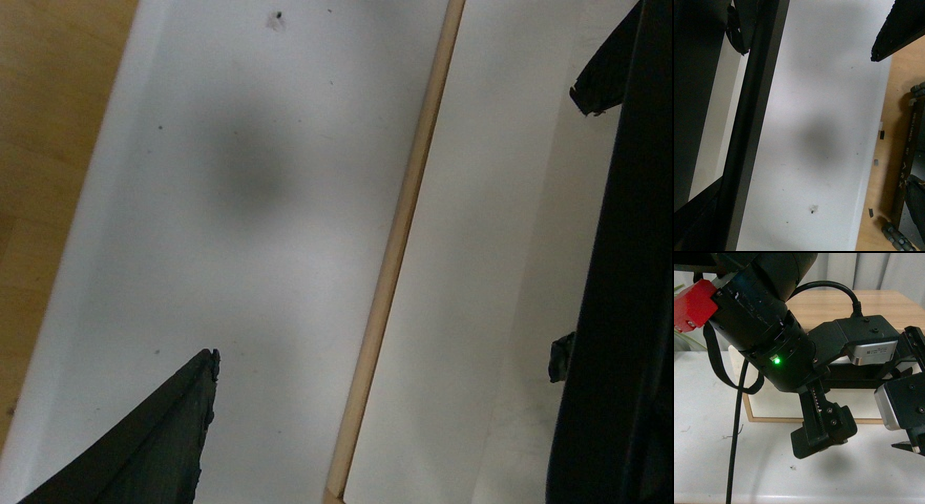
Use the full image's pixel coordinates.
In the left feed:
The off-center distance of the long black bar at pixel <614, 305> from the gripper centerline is 1.7in right.
